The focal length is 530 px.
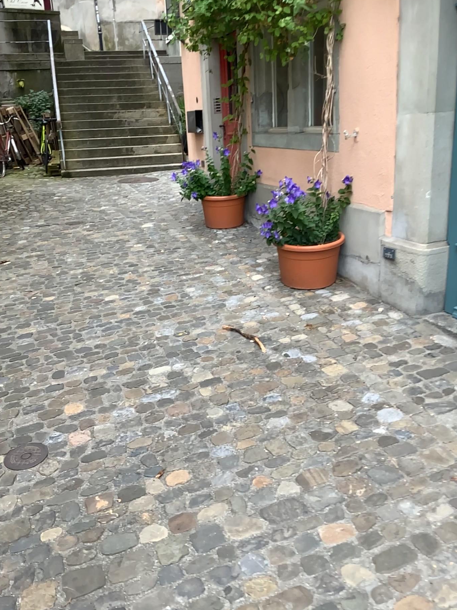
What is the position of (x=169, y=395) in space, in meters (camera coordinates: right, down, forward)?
(-0.31, 0.47, 2.81)

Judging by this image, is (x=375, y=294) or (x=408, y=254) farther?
(x=375, y=294)

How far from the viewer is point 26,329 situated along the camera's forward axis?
11.9 feet

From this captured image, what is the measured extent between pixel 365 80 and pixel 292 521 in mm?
2881

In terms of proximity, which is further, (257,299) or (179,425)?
(257,299)

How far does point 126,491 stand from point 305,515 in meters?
0.72

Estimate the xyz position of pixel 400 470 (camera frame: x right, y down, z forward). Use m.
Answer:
(0.70, 0.67, 2.18)

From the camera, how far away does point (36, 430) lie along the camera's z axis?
2574mm

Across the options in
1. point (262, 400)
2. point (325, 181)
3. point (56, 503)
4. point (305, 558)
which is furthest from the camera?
point (325, 181)

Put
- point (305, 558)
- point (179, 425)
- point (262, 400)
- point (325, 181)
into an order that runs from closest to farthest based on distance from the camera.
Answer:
1. point (305, 558)
2. point (179, 425)
3. point (262, 400)
4. point (325, 181)

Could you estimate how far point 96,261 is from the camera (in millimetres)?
4844

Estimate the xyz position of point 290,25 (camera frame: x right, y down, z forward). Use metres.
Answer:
(0.45, -2.02, 3.85)

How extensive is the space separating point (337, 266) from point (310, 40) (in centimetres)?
169

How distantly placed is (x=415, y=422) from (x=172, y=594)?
1.34 meters

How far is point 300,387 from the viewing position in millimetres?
2815

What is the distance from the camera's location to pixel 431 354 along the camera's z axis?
3043 mm

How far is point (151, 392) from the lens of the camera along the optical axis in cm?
284

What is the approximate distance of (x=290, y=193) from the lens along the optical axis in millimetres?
3960

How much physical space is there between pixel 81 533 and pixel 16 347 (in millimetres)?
1738

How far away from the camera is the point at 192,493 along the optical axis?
84.1 inches

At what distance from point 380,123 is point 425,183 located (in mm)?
536

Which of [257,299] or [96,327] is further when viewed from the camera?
[257,299]

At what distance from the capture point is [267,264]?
4603 mm
